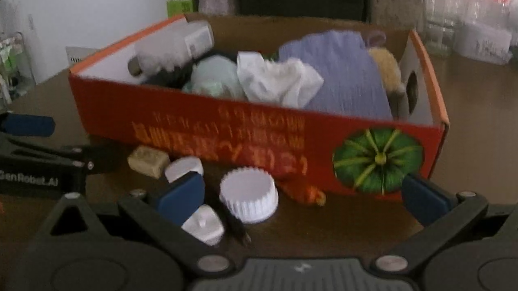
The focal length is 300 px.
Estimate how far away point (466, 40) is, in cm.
50.0
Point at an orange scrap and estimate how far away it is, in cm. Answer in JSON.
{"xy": [303, 192], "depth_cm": 20.7}
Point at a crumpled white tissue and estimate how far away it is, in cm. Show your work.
Location: (277, 79)
Edge pixels: (237, 75), (321, 86)
Span in pixels = √((321 − 237)² + (86 − 75)²) = 85 px
Real span ≈ 7.4 cm
Depth = focal length × real span ÷ span in pixels = 300 × 7.4 ÷ 85 = 26.1 cm
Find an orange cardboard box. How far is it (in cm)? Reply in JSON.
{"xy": [205, 130], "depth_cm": 21.2}
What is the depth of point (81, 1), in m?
0.91
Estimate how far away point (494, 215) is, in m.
0.07
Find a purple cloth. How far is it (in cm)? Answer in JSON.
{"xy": [336, 69], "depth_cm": 28.6}
